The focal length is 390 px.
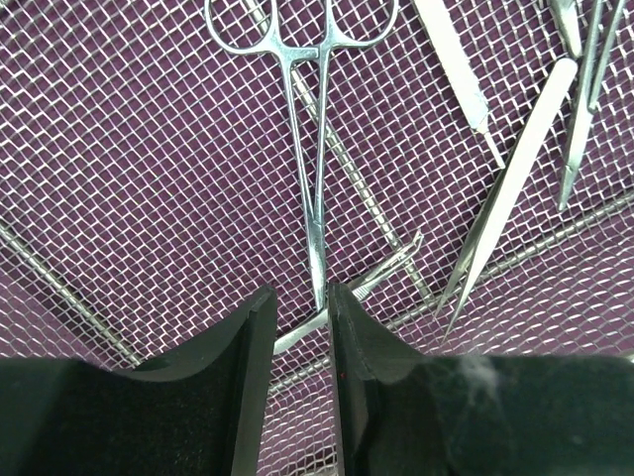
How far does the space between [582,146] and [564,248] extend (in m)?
0.053

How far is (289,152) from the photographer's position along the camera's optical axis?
168 mm

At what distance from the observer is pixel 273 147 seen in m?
0.167

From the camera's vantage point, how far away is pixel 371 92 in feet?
0.525

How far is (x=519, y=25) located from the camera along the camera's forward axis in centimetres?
15.1

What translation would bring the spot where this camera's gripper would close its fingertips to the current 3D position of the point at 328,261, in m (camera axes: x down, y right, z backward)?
(-0.010, 0.011, -0.040)

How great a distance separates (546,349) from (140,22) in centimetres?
25.3

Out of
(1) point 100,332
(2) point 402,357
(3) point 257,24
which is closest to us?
(2) point 402,357

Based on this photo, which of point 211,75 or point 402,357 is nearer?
point 402,357

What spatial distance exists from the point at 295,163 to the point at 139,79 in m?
0.071

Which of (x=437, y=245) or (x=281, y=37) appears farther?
(x=437, y=245)

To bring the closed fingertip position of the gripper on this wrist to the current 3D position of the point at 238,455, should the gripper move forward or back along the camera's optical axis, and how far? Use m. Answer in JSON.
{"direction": "back", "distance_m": 0.067}

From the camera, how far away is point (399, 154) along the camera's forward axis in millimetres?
171

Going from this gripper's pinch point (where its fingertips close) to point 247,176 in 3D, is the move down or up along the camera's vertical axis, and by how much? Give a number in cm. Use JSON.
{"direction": "up", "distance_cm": 4.8}

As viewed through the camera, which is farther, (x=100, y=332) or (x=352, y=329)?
(x=100, y=332)

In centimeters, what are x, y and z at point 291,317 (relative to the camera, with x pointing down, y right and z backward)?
(3.9, -1.5, -20.3)

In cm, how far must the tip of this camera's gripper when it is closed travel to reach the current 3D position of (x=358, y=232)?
4.9

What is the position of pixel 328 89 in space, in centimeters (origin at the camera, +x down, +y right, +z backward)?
(-6.3, 0.3, -15.9)

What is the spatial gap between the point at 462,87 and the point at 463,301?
0.308 ft

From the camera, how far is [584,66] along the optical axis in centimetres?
15.4

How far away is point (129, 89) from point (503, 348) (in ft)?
0.733

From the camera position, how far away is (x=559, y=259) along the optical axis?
0.195 meters

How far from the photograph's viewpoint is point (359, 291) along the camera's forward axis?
0.195m

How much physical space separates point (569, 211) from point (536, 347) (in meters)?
0.080

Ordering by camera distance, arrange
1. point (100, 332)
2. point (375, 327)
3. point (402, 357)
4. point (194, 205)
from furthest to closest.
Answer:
point (100, 332) → point (194, 205) → point (375, 327) → point (402, 357)

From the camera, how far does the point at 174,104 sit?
159mm

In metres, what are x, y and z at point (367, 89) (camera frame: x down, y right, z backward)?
(-0.063, 0.019, -0.159)
